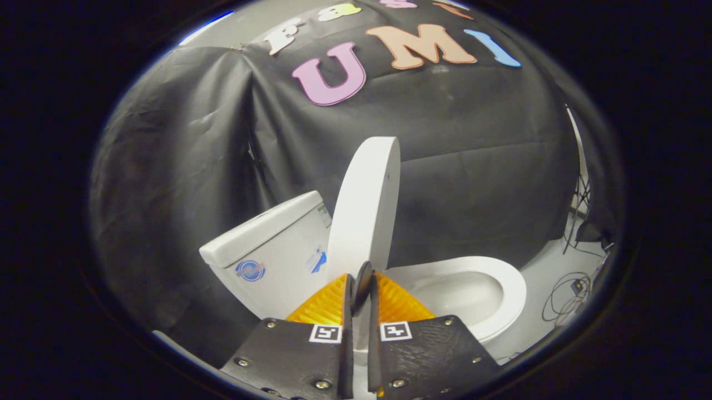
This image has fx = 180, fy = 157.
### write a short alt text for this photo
a gripper with orange fingers in front of a white toilet, with a black cloth backdrop and colorful letters behind it.

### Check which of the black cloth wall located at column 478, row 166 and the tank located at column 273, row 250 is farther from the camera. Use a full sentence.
Measured from the camera, the farther of the black cloth wall located at column 478, row 166 and the tank located at column 273, row 250 is the black cloth wall.

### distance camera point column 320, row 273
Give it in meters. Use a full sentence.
The camera is separated from point column 320, row 273 by 0.370 metres.

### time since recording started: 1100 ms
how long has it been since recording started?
1100 ms

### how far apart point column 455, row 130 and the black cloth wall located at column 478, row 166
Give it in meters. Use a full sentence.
The 3D distance between point column 455, row 130 and the black cloth wall located at column 478, row 166 comes to 0.154 metres.

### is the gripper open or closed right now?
nearly closed

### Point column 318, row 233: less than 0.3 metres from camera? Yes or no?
No.

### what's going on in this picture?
a fisheye view shows a gripper with orange fingers reaching toward a white toilet with its lid up, in front of black cloth with colorful letters.

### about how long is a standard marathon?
a marathon is about 42.2 kilometers, or 26.2 miles.

